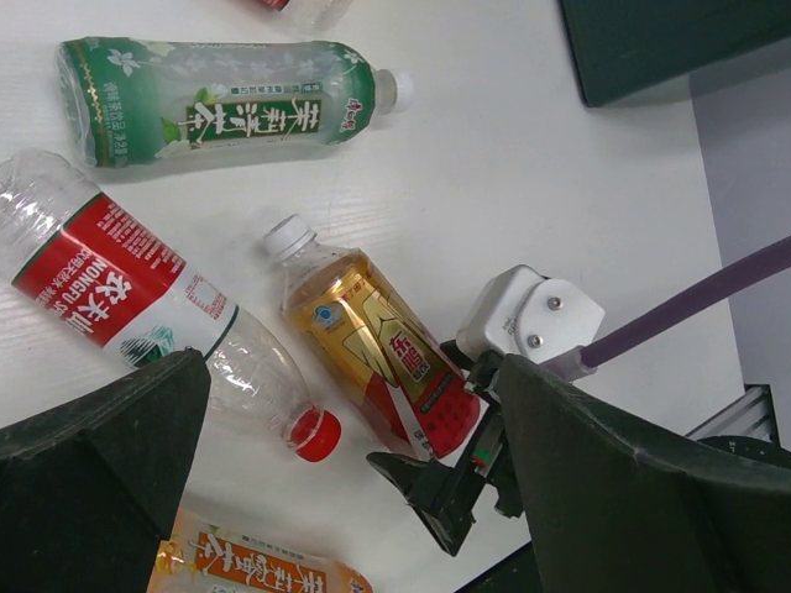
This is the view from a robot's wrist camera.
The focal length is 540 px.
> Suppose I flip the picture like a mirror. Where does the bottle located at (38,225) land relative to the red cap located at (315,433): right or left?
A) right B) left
A
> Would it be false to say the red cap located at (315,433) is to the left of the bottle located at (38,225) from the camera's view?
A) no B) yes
B
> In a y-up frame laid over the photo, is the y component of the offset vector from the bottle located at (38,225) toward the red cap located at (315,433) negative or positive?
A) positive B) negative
B
